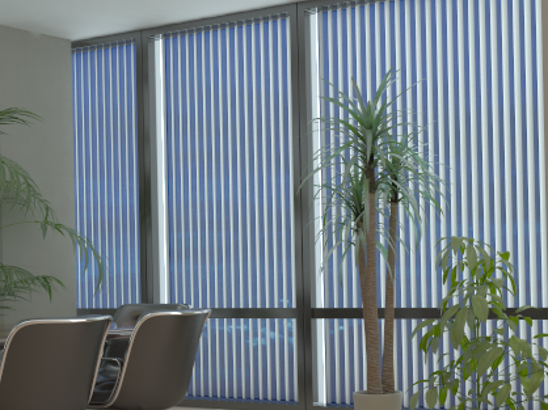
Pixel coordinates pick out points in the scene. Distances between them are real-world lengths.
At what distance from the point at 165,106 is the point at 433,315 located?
2.93 m

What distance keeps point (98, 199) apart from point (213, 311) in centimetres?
158

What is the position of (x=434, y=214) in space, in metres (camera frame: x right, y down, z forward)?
(1.12, 0.07, 8.00)

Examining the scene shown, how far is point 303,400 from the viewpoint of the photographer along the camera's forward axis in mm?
8453

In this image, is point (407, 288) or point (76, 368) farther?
point (407, 288)

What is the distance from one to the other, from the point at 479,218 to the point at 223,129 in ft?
7.61

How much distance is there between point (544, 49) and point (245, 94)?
2.98 m

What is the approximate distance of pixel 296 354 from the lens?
8.61 m

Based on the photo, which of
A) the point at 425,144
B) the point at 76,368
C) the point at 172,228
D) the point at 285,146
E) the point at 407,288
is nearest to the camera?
the point at 76,368

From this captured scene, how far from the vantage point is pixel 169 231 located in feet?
31.0

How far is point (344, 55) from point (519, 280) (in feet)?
7.06

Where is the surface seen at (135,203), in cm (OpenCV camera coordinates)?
(-114, -1, 960)

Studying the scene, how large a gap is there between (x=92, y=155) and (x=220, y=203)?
1457 mm

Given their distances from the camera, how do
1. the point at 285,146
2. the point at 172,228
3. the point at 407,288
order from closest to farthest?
the point at 407,288
the point at 285,146
the point at 172,228

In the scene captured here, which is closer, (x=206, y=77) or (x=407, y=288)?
(x=407, y=288)

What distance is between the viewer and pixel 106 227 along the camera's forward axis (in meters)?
9.78

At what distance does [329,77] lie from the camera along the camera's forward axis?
8.58 metres

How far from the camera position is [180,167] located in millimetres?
9410

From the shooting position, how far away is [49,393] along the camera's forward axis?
5.44m

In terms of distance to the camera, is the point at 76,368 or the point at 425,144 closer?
the point at 76,368

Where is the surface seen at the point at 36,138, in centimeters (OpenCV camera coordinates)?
(-192, -54, 947)

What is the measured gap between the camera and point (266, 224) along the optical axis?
882 centimetres

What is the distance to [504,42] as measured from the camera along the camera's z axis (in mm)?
7781
